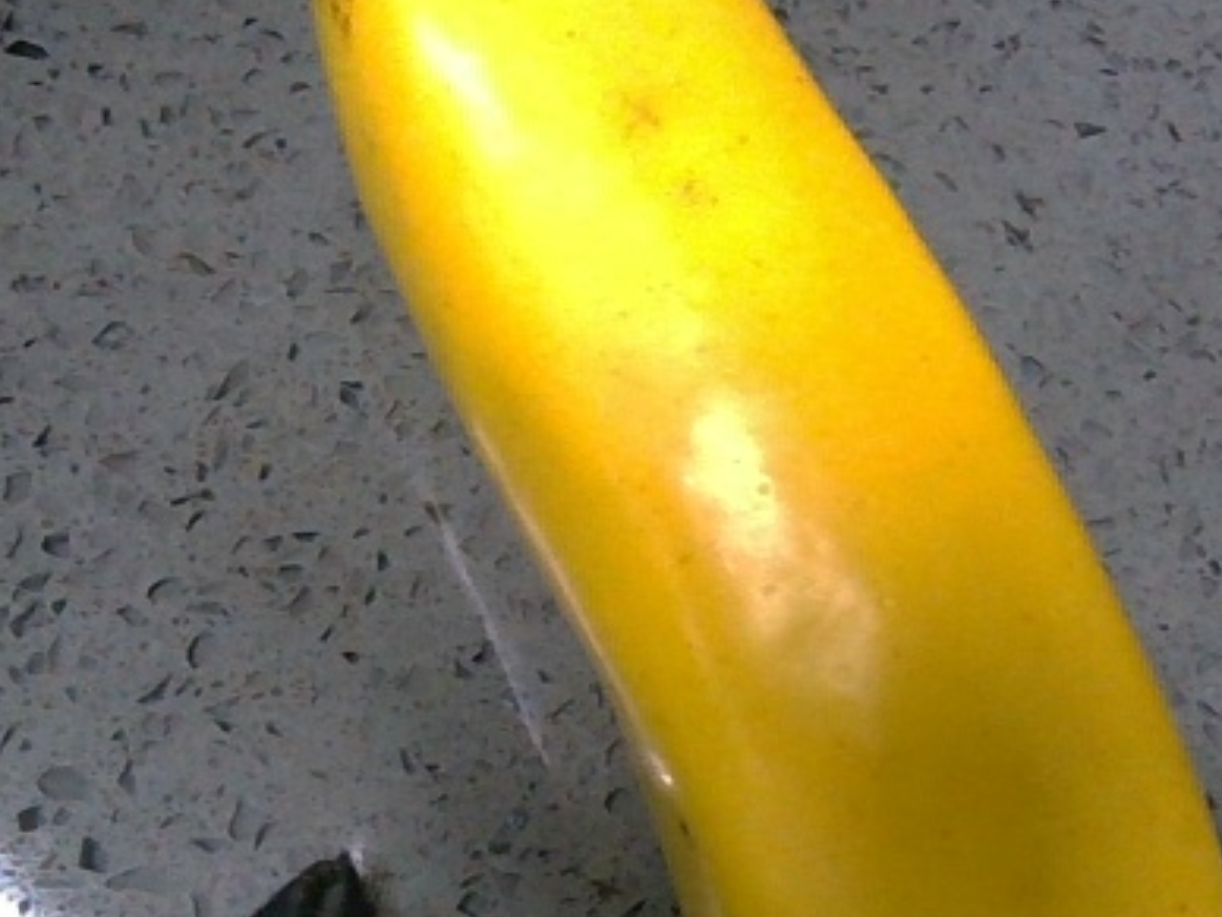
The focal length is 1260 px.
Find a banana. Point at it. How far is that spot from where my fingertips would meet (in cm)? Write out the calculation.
Where the fingertips would meet: at (789, 895), depth ≈ 10.0 cm
Banana: at (845, 628), depth ≈ 7.5 cm
Ahead = object depth − fingertip depth = 7.5 − 10.0 = -2.5 cm
Right of the fingertips ≈ 0.1 cm
Down from the fingertips ≈ -2.2 cm
Total distance = √(ahead² + right² + down²) = √((-2.5)² + 0.1² + (-2.2)²) = 3.3 cm
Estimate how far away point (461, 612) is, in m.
0.11
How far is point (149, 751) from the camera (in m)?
0.10
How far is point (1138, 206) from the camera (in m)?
0.14
